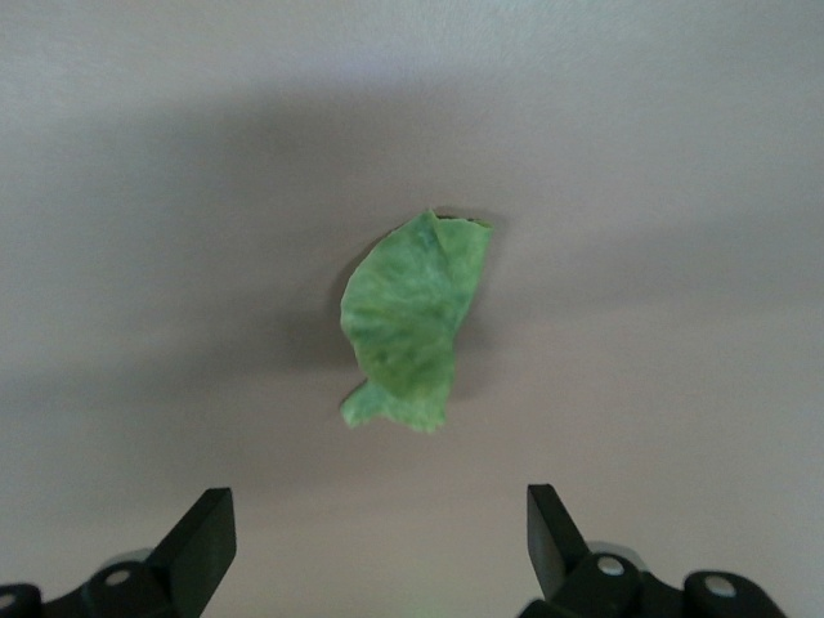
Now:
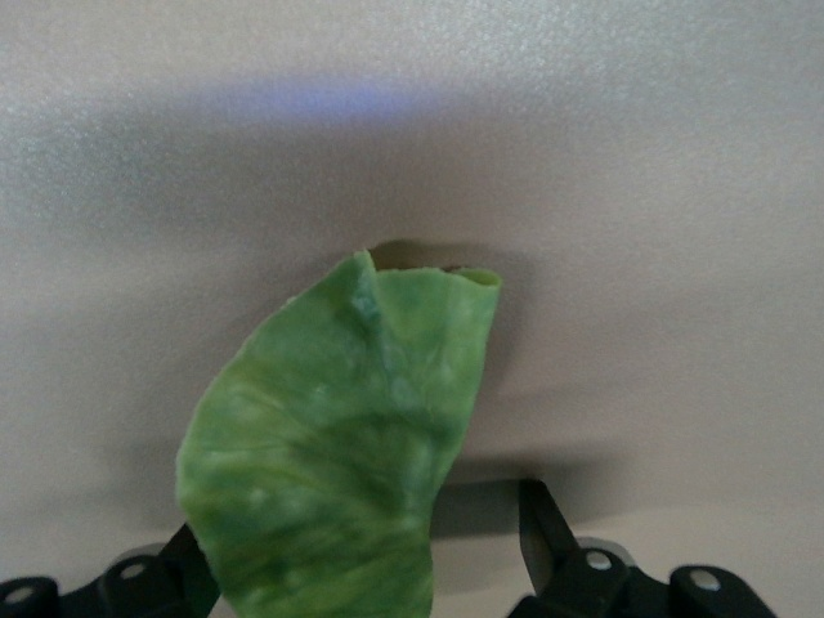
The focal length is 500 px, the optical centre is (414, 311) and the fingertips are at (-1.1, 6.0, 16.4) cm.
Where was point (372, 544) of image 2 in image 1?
[425, 348]
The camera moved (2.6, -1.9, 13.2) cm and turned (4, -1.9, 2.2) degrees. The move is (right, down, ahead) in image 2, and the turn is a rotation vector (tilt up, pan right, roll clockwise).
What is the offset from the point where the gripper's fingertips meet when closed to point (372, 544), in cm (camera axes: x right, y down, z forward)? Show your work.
In image 1: (425, 348)
Lens distortion: small
Corrected for the turn = (425, 348) rotated by (-4, 1.9, -2.2) degrees = (444, 383)
Disparity in y = 383 − 544 = -161 px
Pixels from centre = 383 − 311 = 72 px
Depth = (focal length × move down − pixels from centre × move ahead) ÷ disparity = (500 × (-1.9) − 72 × 13.2) ÷ (-161) = (-950 − 950.4) ÷ (-161) = -1900.4 ÷ (-161) = 11.8 cm
Right of the camera = (x − centre x) × depth ÷ focal length = (372 − 414) × 11.8 ÷ 500 = -1.0 cm
Down from the camera = (y − centre y) × depth ÷ focal length = (544 − 311) × 11.8 ÷ 500 = 5.5 cm
From the fingertips = (right, down, depth) − fingertips = (-1.0, 5.5, 11.8) − (-1.1, 6.0, 16.4) = (0.1, -0.5, -4.6) cm
Between the fingers? maybe
